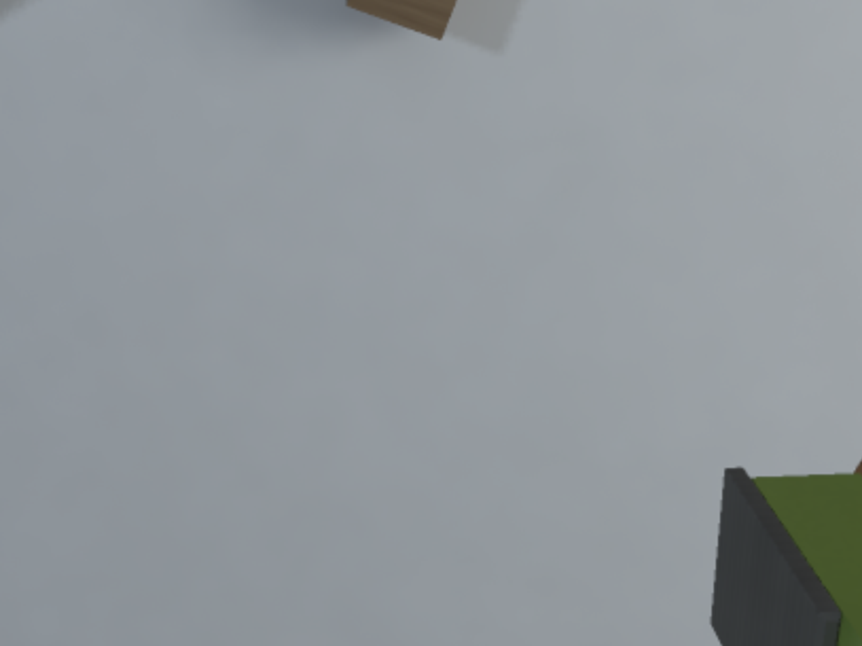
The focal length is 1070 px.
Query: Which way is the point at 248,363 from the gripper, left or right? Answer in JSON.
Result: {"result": "left"}
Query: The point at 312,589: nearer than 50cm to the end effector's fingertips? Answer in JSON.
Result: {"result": true}
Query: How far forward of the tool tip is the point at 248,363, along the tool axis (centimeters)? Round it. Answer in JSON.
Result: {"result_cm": 33}
